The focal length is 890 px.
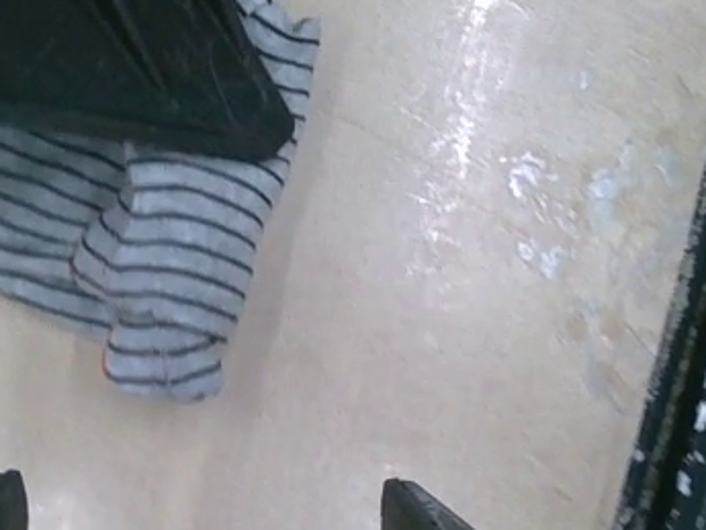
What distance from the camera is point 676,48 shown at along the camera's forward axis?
272 mm

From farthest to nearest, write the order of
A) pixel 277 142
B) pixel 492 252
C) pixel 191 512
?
pixel 492 252, pixel 191 512, pixel 277 142

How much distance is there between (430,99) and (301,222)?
0.050 m

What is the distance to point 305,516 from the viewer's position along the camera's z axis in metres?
0.245

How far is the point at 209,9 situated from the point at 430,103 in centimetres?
8.1

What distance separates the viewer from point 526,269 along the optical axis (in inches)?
10.27

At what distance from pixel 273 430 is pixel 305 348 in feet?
0.081

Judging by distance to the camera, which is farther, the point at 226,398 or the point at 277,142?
the point at 226,398

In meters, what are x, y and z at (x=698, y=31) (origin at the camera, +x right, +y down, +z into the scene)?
(0.097, -0.066, 0.273)

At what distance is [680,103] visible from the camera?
27.2 cm

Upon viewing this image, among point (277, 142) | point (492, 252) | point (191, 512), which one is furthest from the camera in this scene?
point (492, 252)

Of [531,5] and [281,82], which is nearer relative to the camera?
[281,82]

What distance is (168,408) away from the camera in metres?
0.236

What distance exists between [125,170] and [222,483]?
0.092 m

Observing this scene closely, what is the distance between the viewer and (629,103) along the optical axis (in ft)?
0.880

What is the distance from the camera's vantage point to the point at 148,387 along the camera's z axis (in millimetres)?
206

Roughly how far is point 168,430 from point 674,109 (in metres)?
0.171

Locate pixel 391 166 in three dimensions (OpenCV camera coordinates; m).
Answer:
(0.010, -0.027, 0.252)

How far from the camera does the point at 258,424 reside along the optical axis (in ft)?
0.794

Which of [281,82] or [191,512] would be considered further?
[191,512]

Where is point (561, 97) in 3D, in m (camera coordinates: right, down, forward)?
(0.057, -0.046, 0.264)

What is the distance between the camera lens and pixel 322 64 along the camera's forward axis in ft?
0.811

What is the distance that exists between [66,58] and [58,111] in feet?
0.035
